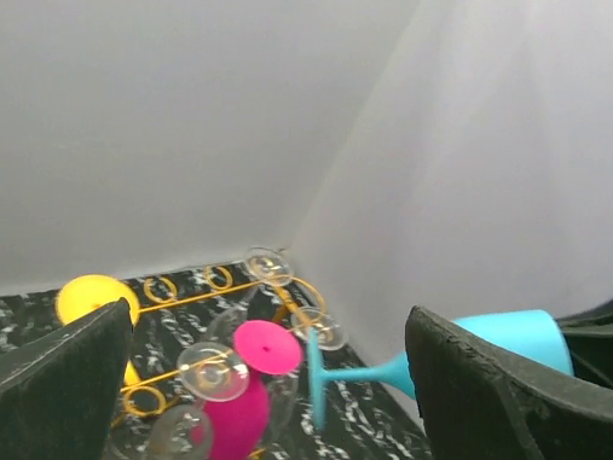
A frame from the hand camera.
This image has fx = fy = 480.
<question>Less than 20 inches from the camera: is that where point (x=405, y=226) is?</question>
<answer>no</answer>
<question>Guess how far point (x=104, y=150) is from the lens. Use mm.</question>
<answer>Close to 786 millimetres.</answer>
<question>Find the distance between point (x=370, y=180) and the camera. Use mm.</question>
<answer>That's 1084 millimetres.</answer>
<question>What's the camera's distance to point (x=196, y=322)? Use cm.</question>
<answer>94.3 centimetres or so.</answer>
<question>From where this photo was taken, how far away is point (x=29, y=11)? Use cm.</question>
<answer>Roughly 59.4 centimetres from the viewpoint.</answer>
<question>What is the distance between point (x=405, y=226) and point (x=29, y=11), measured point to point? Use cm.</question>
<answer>My estimate is 76.1 centimetres.</answer>
